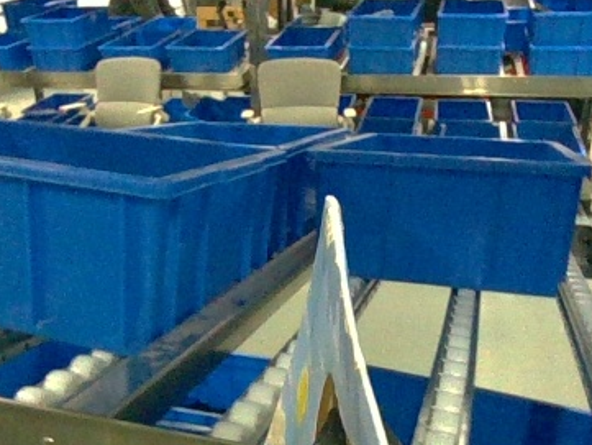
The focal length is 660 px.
the camera and the point at <469, 357> less than 20 inches apart? Reply YES or NO.
Answer: NO
If I'm looking through this camera, how far away is the point at <556, 243>? (Unit: inches)
Answer: 32.6 inches
Need depth of the point at <228, 435> from the camera. (Unit: inches)
Answer: 20.4 inches
Is the distance from the camera to the point at <236, 225> greater than the distance to the point at <143, 266>? Reply YES or NO.
Answer: YES
How far away does the point at <156, 240> sit from the point where this was shot? (Unit: inches)
Answer: 22.3 inches
Find the distance between the point at <351, 181> and the camera. (Unit: inches)
Answer: 34.7 inches
Work out how far the point at <556, 243> is from the point at <351, 181>. (Unit: inches)
Answer: 10.7 inches
